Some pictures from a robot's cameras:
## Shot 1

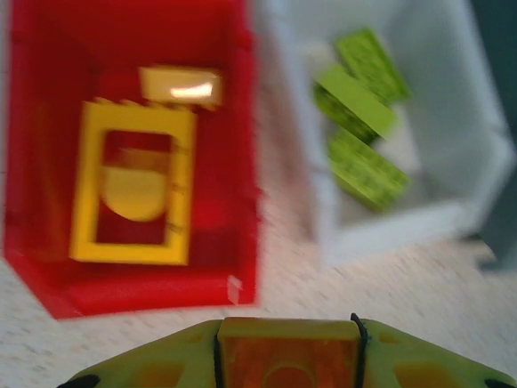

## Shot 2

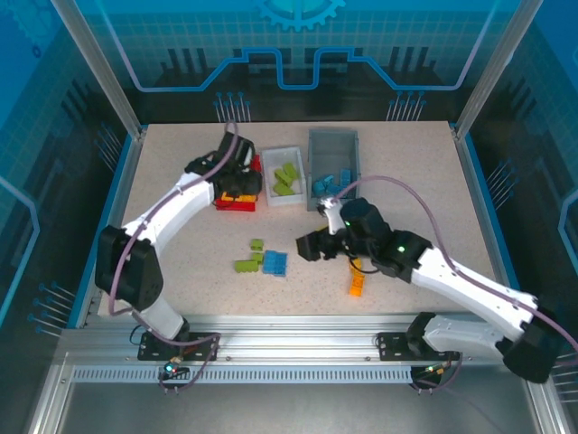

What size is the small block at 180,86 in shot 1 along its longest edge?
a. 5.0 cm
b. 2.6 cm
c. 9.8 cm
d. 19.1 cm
a
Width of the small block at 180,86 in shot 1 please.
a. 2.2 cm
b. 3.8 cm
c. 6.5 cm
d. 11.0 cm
a
